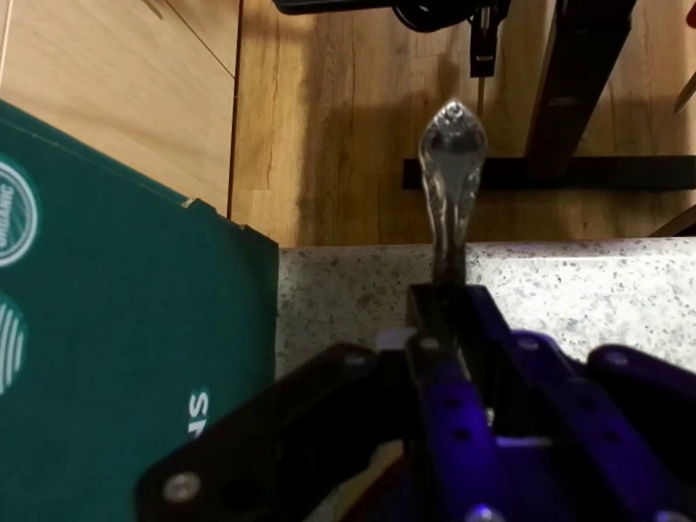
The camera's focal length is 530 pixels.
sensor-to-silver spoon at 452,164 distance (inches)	6.6
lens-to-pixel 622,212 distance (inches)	44.3
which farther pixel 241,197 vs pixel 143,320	pixel 241,197
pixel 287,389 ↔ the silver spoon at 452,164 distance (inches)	3.7
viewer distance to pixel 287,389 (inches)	4.3
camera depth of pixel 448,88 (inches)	50.3
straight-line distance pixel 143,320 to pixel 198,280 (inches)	2.1
